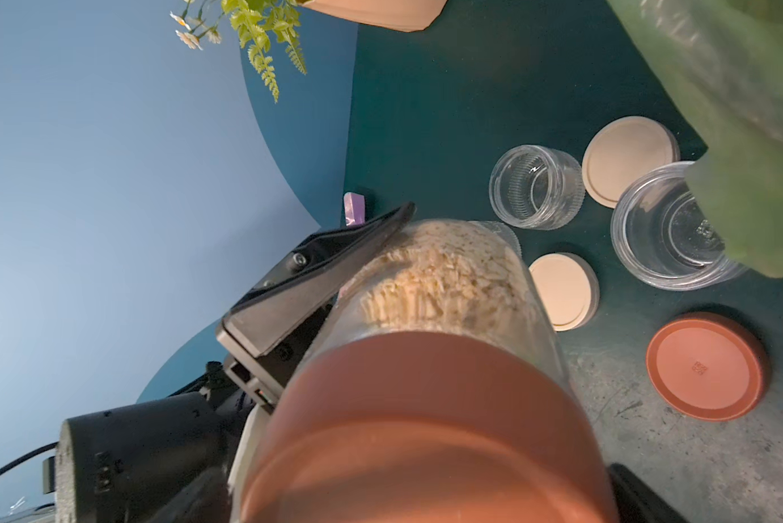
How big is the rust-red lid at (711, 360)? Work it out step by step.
True size ≈ 8.3 cm
Edge pixels: (680, 410), (736, 322)
Apparent size = √((736 - 680)² + (410 - 322)²) = 104 px
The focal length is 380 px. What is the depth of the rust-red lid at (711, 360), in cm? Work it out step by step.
Distance from the camera = focal length · true size / apparent size = 380 · 8.3 / 104 = 30.3 cm
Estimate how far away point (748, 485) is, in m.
0.314
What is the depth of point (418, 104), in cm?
59.4
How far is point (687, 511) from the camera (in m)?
0.347
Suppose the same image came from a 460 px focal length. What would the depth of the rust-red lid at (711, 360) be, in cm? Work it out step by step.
Distance from the camera = focal length · true size / apparent size = 460 · 8.3 / 104 = 36.7 cm
